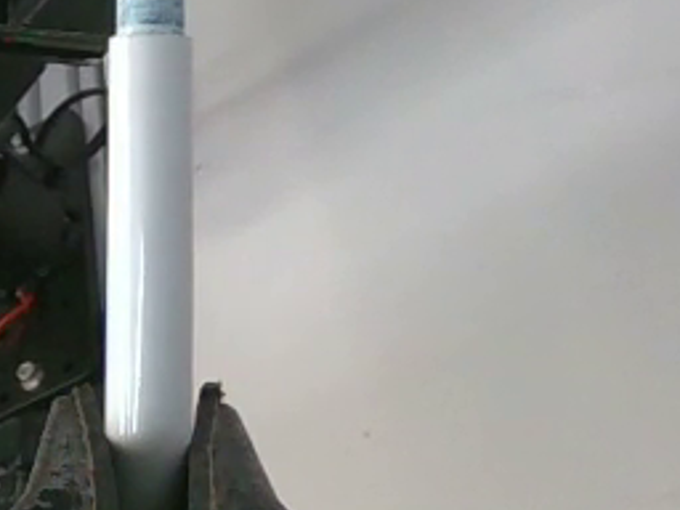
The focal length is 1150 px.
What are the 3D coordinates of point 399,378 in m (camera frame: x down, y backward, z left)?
(0.050, -0.470, -0.023)

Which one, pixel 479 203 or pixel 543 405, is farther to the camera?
pixel 479 203

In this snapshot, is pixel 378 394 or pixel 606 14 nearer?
pixel 378 394

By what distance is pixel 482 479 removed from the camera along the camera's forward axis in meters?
0.43

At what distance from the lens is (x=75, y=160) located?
62.4cm

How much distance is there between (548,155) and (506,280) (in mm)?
63

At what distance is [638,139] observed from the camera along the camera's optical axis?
1.597 ft

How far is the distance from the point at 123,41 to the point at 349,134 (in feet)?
1.47

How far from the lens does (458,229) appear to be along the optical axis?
1.643 ft

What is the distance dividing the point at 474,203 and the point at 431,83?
3.17 inches

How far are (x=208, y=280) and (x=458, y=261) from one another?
0.415 ft

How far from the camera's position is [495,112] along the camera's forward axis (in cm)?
52.9

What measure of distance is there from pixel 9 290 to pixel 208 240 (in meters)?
0.11

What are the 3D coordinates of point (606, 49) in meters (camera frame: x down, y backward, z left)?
(-0.089, -0.521, -0.113)

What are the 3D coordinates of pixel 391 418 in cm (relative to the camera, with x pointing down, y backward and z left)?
(6.5, -46.1, -1.9)

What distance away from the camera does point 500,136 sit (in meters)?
0.52

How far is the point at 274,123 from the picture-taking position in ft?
1.95

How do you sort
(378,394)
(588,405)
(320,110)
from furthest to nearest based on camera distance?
(320,110) > (378,394) > (588,405)

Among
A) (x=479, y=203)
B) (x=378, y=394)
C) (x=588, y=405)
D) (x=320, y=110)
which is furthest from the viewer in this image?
(x=320, y=110)

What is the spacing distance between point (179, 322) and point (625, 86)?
1.368ft

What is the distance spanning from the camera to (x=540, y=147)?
0.51 meters

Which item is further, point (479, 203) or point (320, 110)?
point (320, 110)

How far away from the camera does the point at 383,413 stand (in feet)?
1.52
